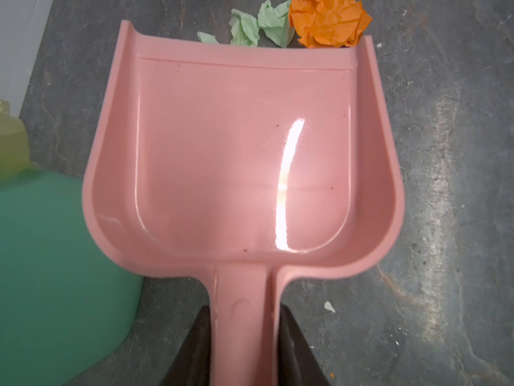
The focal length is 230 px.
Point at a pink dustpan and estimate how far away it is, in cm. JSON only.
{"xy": [244, 184], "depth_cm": 12.8}
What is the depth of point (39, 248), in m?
0.165
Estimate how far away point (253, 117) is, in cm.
13.4
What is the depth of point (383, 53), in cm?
24.1
